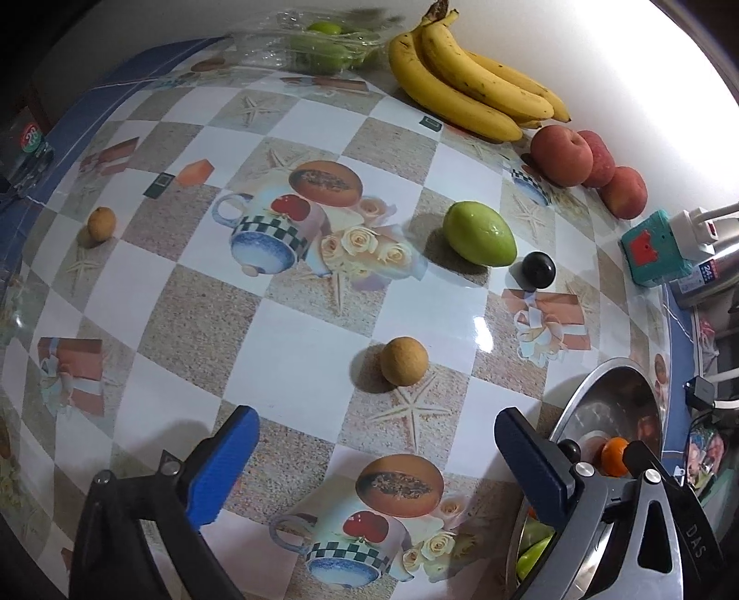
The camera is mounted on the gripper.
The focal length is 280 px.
Estimate the small tan round fruit at 404,361's real width, not how big it looks in the image. Measure in cm. Roughly 2.6 cm.
What's the range from the camera to the green fruit at 478,239? Measure in cm. I'd estimate 16.1 cm.
Tell me how far it is between the small tan round fruit at 404,361 and the dark plum at 538,269. Measure in cm. Just about 12.8 cm.
